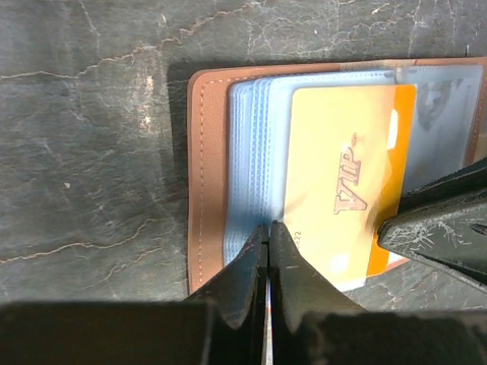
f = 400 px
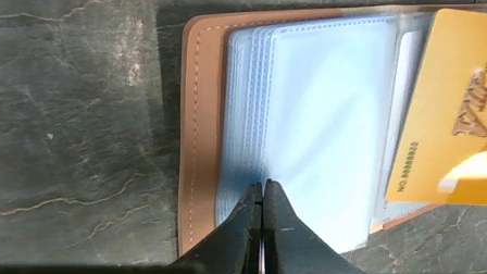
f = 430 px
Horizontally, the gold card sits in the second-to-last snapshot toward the right.
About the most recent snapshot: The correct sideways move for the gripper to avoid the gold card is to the left.
